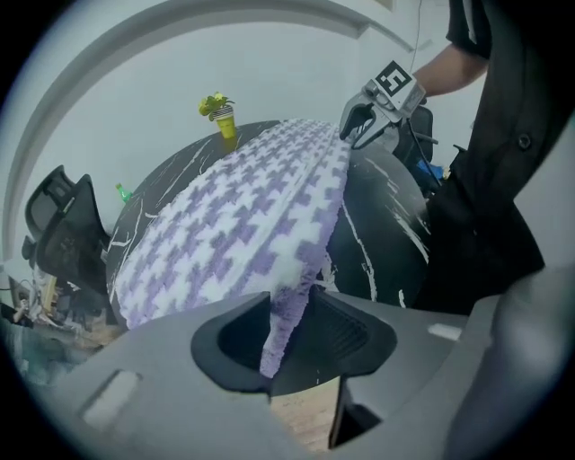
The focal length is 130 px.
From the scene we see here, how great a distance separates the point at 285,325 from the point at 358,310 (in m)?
0.064

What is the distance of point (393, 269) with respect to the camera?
129 millimetres

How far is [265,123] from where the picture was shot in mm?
469

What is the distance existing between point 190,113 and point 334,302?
103.6 cm

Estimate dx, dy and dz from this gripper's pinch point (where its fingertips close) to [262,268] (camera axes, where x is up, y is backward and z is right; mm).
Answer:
(11, -21, -35)

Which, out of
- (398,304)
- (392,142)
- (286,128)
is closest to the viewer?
(398,304)

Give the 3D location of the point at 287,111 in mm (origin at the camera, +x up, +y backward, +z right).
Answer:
(744, -735, -12)

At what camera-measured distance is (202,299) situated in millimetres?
113

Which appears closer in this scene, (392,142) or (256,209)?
(256,209)

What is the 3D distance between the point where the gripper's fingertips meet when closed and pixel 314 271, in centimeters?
2.4

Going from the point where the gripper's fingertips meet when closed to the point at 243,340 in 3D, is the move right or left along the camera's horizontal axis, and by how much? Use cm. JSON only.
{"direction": "left", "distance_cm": 3.8}

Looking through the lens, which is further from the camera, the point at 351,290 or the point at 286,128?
the point at 286,128

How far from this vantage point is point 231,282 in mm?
124

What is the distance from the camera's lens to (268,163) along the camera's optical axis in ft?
0.831

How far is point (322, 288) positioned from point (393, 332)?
0.280 feet

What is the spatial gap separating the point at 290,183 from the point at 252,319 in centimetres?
18.7

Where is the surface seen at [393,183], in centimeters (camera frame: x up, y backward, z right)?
(8.1, -21.8, 19.8)

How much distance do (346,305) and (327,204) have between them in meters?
0.130

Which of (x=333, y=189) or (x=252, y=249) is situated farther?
(x=333, y=189)

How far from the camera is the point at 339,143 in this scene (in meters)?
0.305

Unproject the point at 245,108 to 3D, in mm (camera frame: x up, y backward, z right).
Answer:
(727, -663, -272)

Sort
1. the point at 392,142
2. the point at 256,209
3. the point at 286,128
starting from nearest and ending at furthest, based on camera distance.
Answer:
the point at 256,209, the point at 286,128, the point at 392,142

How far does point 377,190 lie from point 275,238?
0.190 m

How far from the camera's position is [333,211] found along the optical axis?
0.170 meters

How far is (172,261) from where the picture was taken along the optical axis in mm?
137

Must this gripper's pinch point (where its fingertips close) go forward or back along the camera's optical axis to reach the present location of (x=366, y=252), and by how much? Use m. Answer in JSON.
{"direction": "forward", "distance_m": 0.035}

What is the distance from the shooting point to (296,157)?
0.263 meters
